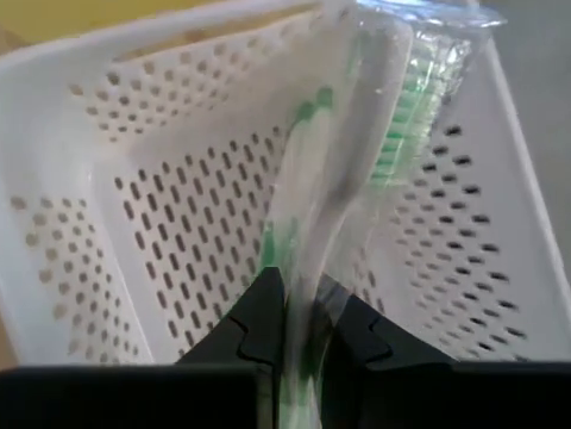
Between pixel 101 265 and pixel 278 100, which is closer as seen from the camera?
pixel 101 265

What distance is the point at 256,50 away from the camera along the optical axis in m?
0.14

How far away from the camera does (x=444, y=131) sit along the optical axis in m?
0.14

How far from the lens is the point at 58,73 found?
0.328 feet

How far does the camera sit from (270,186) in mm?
186

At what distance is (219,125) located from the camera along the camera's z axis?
177 mm

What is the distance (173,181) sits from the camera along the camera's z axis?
6.89 inches

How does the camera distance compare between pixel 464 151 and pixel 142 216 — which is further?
pixel 142 216

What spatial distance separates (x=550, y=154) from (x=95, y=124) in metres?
1.48

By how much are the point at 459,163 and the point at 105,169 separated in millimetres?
142

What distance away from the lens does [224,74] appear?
14.6cm

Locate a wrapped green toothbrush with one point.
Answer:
[346,154]

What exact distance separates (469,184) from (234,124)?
10.2 cm

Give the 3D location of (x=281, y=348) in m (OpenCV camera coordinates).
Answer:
(-0.001, 0.025, 0.072)

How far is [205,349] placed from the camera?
0.06 meters

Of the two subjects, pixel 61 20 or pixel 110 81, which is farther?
pixel 61 20

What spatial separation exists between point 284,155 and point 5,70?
0.12 meters

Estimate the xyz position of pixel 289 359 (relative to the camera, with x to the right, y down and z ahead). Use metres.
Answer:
(0.001, 0.030, 0.081)
